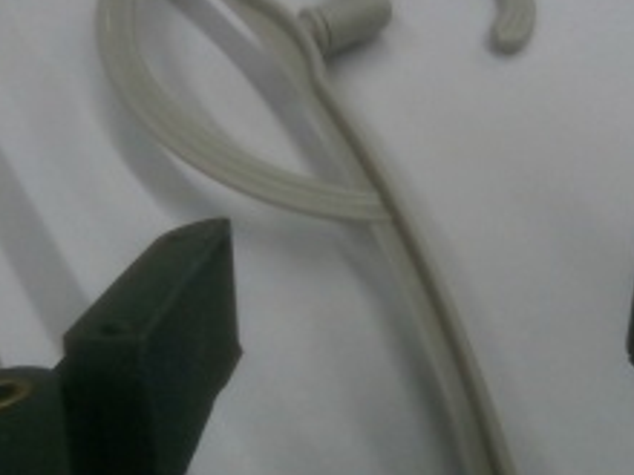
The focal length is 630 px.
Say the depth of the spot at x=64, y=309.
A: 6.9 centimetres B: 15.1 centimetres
B
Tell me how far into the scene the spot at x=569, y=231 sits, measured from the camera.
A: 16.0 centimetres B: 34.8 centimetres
A
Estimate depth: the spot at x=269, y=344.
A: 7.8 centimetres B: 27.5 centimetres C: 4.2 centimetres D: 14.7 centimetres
D
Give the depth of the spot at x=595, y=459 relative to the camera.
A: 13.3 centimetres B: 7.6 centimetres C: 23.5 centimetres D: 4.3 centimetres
A
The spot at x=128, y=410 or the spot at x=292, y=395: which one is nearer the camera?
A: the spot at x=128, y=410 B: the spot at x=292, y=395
A
